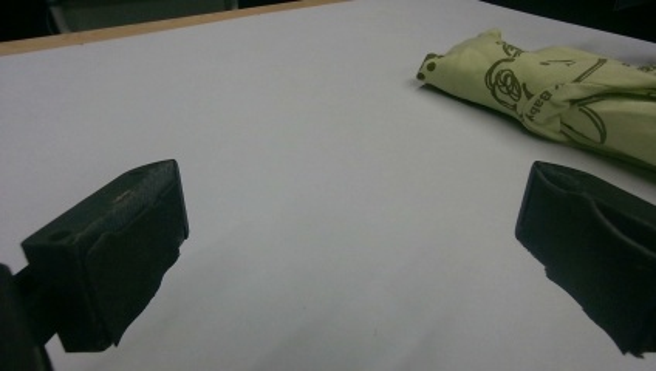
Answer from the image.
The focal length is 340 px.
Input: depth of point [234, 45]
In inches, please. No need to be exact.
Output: Its depth is about 13 in.
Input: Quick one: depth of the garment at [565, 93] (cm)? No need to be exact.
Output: Looks like 22 cm.
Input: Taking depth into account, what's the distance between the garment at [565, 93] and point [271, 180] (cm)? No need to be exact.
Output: The distance is about 20 cm.
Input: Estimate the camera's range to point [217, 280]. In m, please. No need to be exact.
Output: Close to 0.14 m.
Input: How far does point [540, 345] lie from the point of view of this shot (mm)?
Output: I'd say 130 mm.
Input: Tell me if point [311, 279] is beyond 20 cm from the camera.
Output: No.
